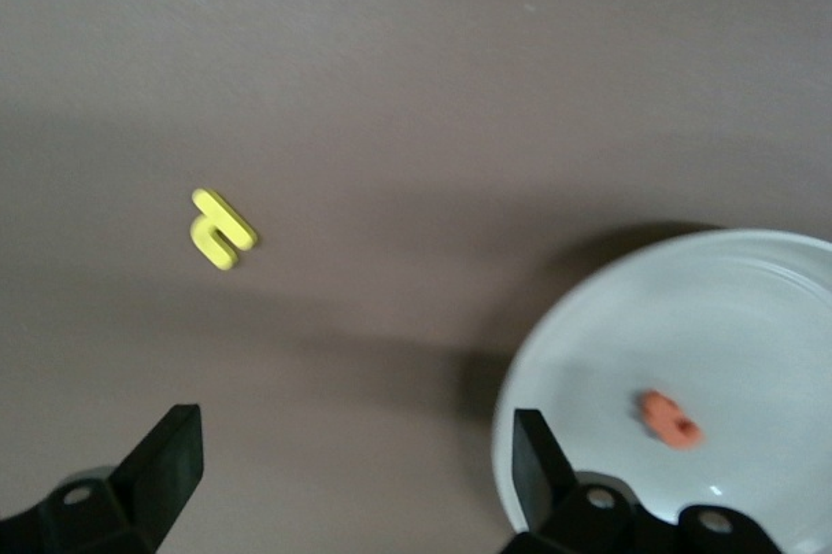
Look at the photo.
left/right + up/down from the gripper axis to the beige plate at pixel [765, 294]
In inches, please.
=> right 6.9, up 0.9
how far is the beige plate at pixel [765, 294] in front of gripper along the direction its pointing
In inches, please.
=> 2.8
